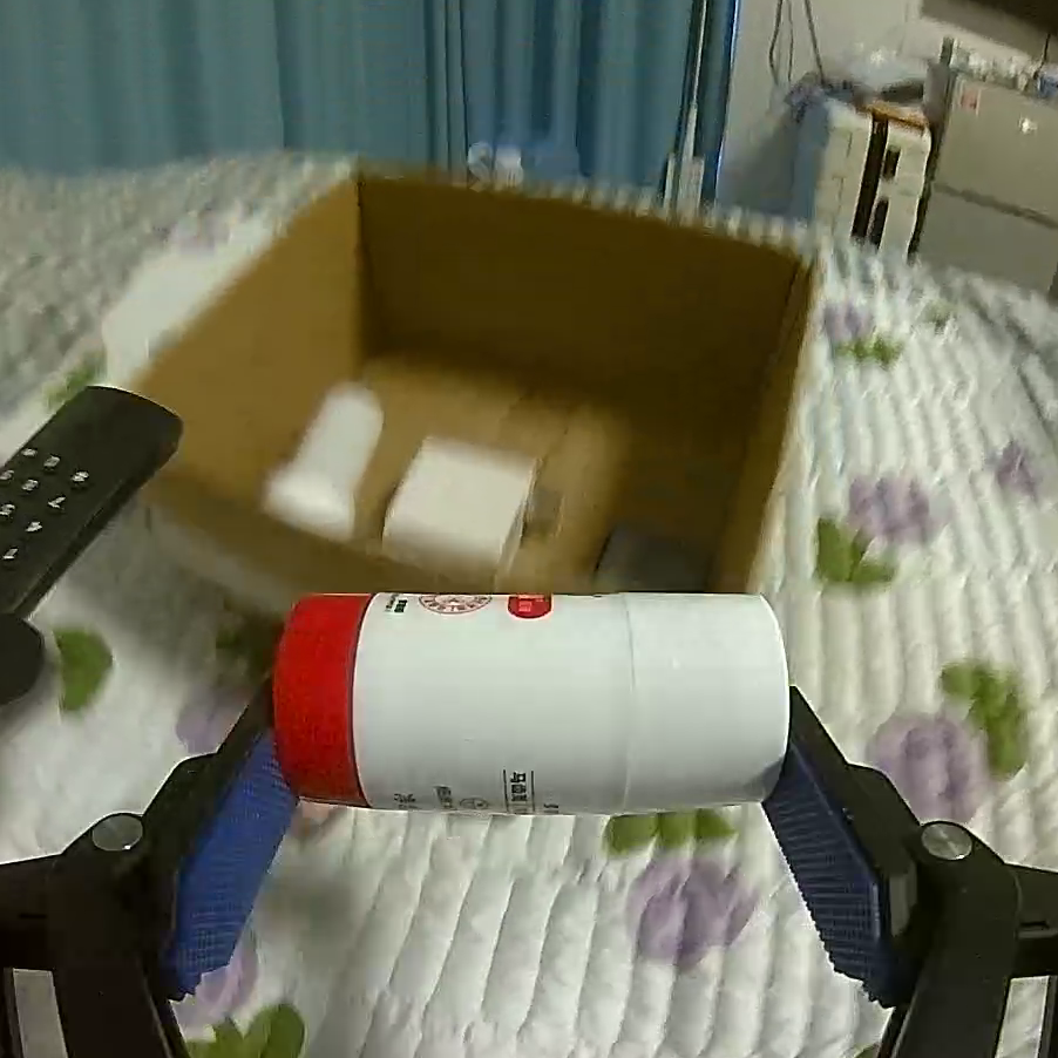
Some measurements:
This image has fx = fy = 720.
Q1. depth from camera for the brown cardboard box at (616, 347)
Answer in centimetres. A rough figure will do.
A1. Roughly 35 centimetres

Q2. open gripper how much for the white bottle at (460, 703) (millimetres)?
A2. Roughly 32 millimetres

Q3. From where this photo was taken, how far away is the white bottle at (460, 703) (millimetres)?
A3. Roughly 96 millimetres

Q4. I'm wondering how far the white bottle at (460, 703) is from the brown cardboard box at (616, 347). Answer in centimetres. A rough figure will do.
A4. Roughly 28 centimetres

